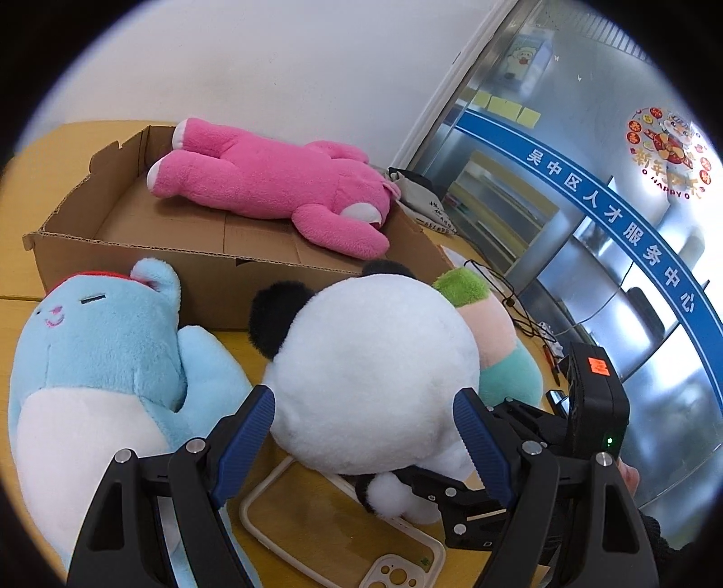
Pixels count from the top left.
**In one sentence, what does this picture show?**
Black gripper fingers reach toward several plush toys on a yellowish table, with a pink plush lying in an open cardboard box and a glass wall with Chinese lettering behind.

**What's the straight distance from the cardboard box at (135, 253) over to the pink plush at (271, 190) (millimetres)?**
218 millimetres.

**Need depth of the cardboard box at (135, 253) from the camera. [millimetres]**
126 millimetres.

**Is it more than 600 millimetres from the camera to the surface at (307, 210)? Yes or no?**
No.

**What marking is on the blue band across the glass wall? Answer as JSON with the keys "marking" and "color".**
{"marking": "Chinese characters", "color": "white"}

